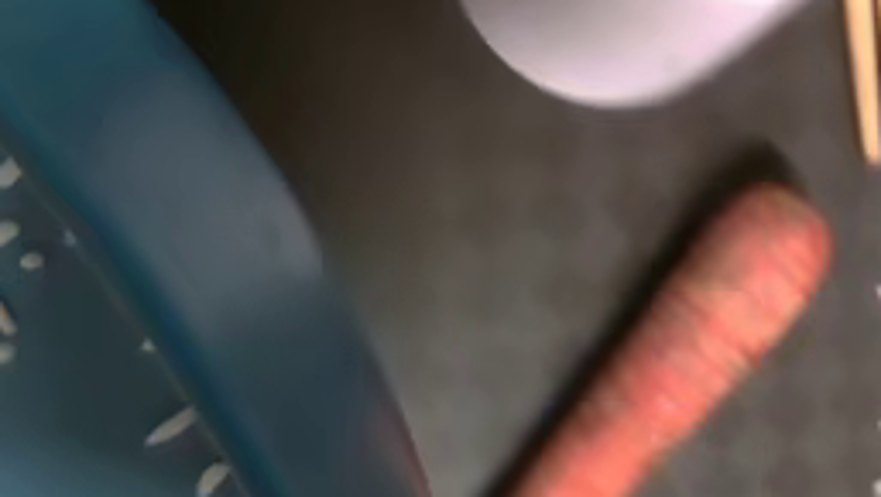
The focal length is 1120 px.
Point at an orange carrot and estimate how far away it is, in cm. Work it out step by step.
Pixel: (731, 296)
Opposite edges: (594, 385), (671, 447)
Span in the image = sqrt((671 - 594)^2 + (447 - 385)^2) = 99 px
Real span: about 2.2 cm
Depth = focal length * real span / span in the image = 1120 * 2.2 / 99 = 24.9 cm
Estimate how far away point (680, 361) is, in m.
0.239
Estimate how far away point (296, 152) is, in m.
0.249
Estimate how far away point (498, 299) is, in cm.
25.8
